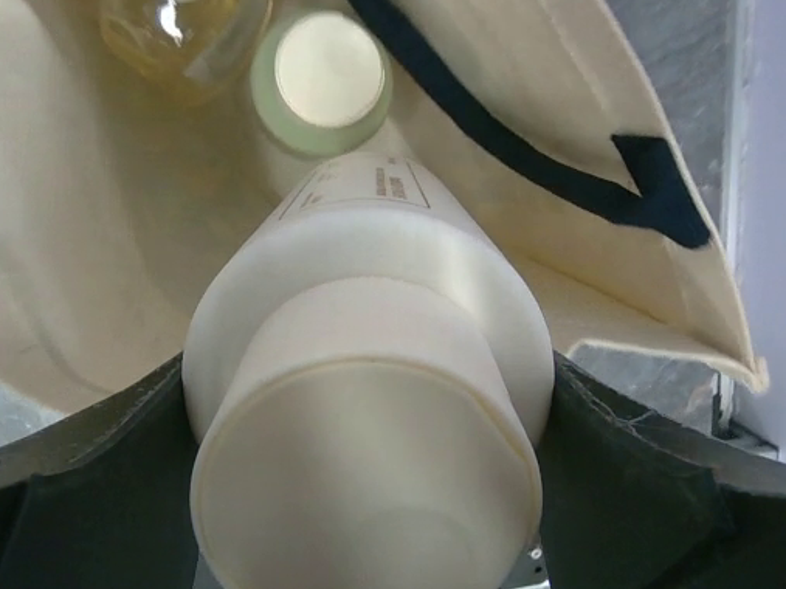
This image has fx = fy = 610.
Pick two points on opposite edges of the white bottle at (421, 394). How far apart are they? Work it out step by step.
True size: about 6.9 cm
Endpoints: (190, 409), (550, 387)
Size in pixels = sqrt((550 - 190)^2 + (409 - 387)^2) = 361 px
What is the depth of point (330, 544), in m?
0.084
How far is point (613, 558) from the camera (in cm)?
8.8
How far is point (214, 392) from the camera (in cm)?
11.3
